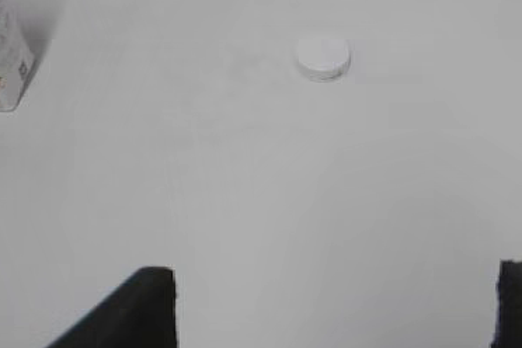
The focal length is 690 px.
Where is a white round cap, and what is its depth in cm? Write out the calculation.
Position in the image: (323, 56)
Opposite edges: (296, 58), (350, 58)
Size in the image = 350 − 296 = 54 px
Real size ≈ 3.8 cm
Depth = focal length × real size ÷ size in the image = 690 × 3.8 ÷ 54 = 48.6 cm
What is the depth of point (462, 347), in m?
0.364
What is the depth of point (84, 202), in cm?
41.2
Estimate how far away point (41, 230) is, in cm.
39.9
